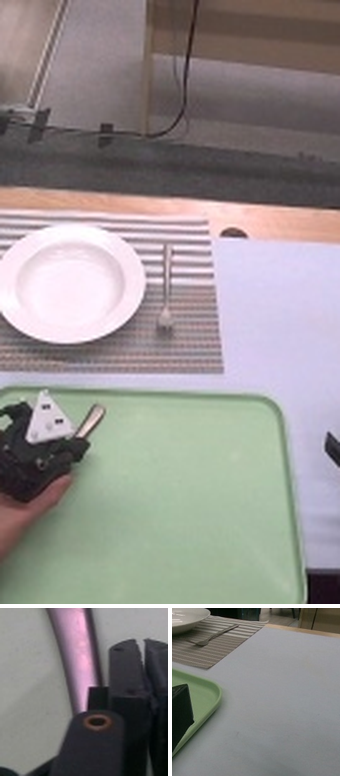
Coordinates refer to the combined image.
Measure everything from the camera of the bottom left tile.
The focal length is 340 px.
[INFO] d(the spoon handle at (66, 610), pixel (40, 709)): 3.8 centimeters
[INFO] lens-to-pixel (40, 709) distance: 12.1 centimeters
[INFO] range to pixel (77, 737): 6.9 centimeters
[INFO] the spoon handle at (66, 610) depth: 12.7 centimeters
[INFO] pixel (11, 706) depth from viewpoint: 12.2 centimeters
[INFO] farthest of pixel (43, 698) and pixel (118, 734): Pixel (43, 698)
